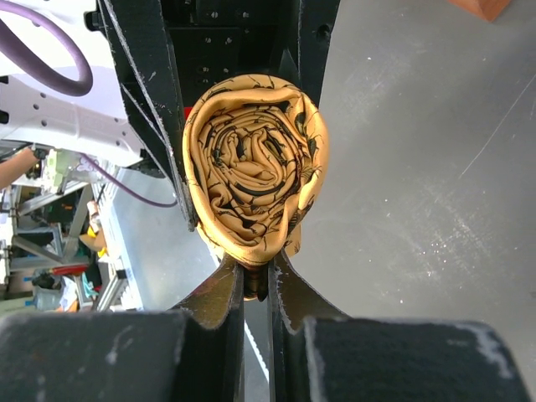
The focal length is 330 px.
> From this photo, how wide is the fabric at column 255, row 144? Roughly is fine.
Probably around 5 centimetres.
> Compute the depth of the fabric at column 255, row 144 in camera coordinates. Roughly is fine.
Approximately 13 centimetres.
